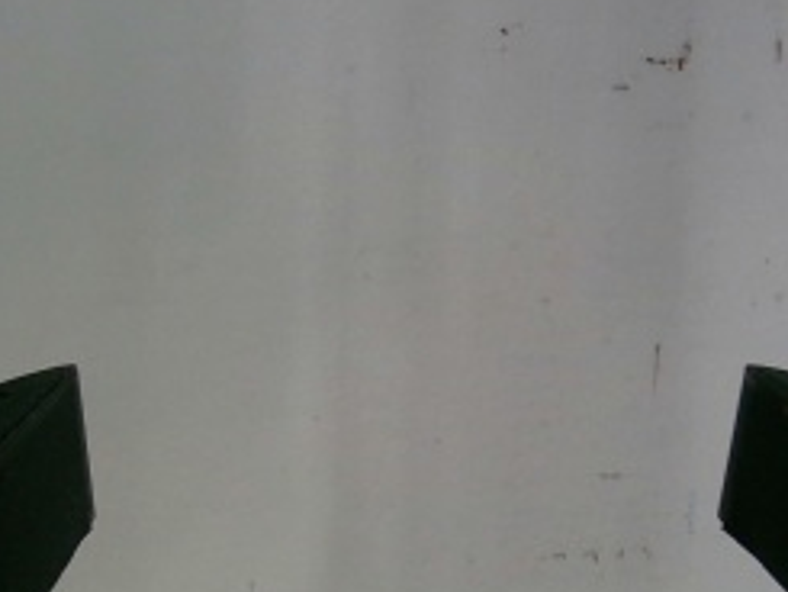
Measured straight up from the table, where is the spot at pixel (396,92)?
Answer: It's 0.0 cm up.
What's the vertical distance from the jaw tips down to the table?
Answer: I'd estimate 11.6 cm.
